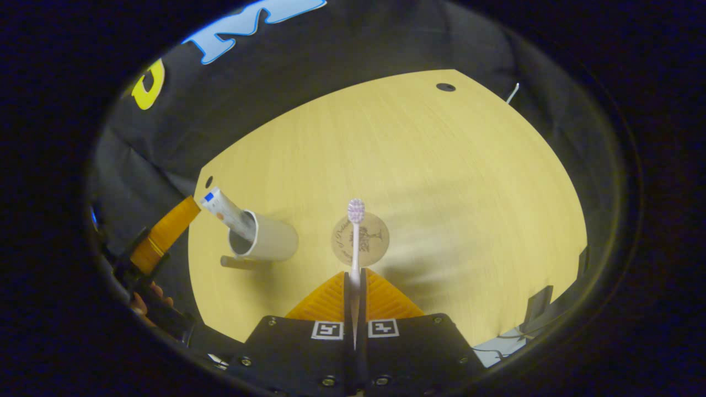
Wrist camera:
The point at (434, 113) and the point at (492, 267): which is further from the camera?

point at (434, 113)

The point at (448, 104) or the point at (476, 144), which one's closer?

point at (476, 144)

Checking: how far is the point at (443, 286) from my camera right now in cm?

21.1

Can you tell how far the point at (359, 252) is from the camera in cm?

26.9

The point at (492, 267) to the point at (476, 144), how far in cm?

25.5

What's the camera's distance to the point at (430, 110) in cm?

33.2

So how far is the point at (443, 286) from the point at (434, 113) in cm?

39.1

